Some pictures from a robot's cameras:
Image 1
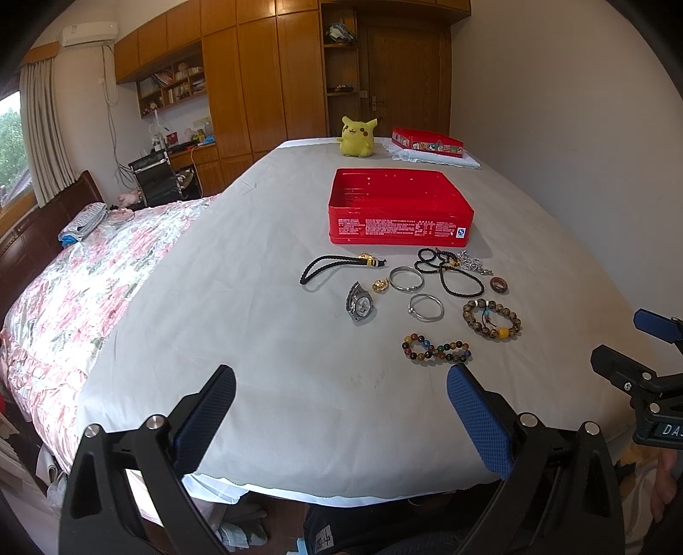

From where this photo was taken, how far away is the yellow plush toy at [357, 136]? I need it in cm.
81.5
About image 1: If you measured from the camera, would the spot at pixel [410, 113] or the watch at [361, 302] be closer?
watch at [361, 302]
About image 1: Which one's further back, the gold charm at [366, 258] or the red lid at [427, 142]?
red lid
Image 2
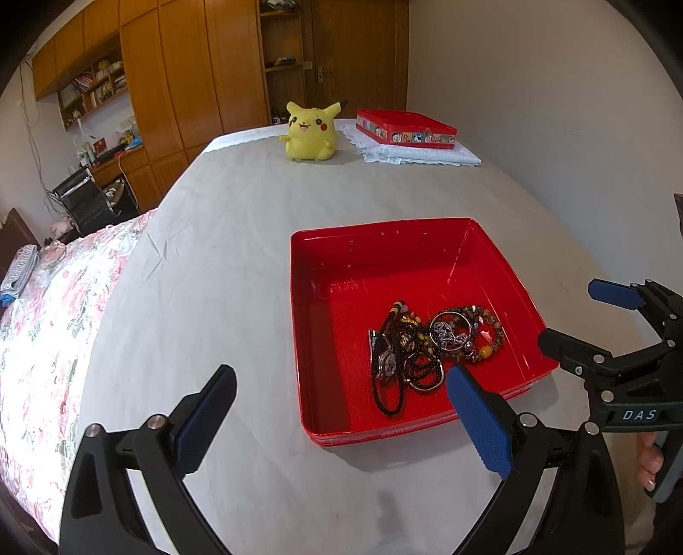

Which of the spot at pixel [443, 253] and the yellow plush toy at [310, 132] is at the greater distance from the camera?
yellow plush toy at [310, 132]
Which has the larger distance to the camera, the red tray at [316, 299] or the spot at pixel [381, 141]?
spot at pixel [381, 141]
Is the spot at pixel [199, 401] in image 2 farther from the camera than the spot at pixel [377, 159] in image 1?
nope
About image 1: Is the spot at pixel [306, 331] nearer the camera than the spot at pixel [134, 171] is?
yep
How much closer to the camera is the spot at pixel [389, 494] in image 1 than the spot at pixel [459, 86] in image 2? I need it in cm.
108.6
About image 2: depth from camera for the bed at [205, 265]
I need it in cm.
36.8
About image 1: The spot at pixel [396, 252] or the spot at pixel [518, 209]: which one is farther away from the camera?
spot at pixel [518, 209]
